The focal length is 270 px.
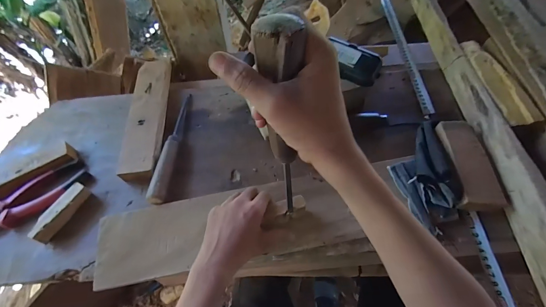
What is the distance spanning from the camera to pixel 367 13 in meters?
1.603

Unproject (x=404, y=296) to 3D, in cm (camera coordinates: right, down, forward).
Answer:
(11.0, 11.9, 22.3)

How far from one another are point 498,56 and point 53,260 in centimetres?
81.0

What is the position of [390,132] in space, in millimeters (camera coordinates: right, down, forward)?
(198, -35, 452)

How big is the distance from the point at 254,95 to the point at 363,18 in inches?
67.76

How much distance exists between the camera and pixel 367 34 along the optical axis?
1.646 meters

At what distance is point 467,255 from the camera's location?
1.145ft

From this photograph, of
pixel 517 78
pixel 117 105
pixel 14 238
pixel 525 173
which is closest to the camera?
pixel 525 173

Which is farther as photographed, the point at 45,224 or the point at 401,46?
the point at 401,46

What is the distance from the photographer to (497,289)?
325mm

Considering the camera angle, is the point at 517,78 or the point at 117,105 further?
the point at 117,105

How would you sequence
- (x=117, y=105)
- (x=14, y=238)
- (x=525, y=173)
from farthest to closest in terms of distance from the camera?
(x=117, y=105) → (x=14, y=238) → (x=525, y=173)

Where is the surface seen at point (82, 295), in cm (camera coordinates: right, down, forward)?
(-56.5, 42.2, 79.8)

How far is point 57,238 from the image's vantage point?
0.397 metres

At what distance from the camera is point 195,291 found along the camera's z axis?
0.920 feet

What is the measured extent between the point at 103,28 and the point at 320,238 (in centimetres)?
79.5

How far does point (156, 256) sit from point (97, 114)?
1.126ft

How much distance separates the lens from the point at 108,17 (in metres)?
0.760

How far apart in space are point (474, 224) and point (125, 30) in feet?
3.362

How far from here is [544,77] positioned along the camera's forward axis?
1.412 feet

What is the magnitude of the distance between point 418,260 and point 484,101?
0.373 metres

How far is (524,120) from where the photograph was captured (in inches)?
16.00
